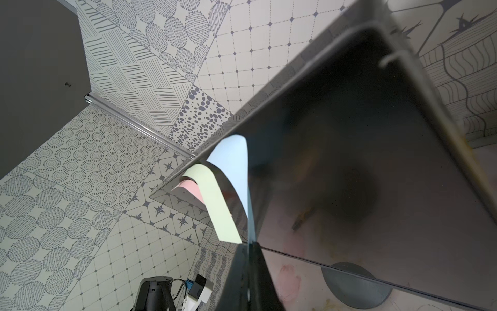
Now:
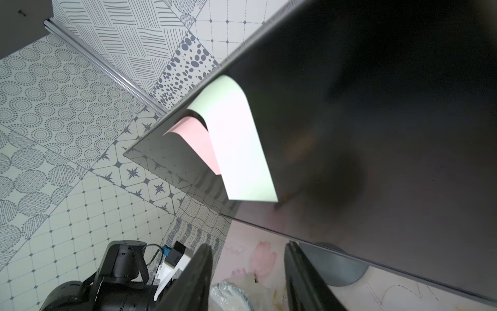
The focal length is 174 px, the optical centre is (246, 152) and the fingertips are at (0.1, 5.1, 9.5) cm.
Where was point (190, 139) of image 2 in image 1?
[193, 192]
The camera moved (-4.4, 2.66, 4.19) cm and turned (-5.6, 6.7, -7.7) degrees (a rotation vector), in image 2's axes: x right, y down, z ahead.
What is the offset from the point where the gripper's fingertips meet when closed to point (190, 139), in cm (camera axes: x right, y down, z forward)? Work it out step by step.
Same point in image 1: (193, 192)
Lens distortion: small, but non-square pixels can throw off triangulation
Depth ~ 17.2 cm
Right of the camera = (x - centre x) * depth / focal length = (190 - 246) * 17.2 / 174 = -5.5 cm
Down from the camera = (y - centre y) * depth / focal length = (139 - 152) * 17.2 / 174 = -1.3 cm
From the fingertips = (right, down, depth) - fingertips = (-5.5, -1.3, 17.2) - (0.1, 5.1, 9.5) = (-5.6, -6.4, 7.7) cm
Between the fingers? no
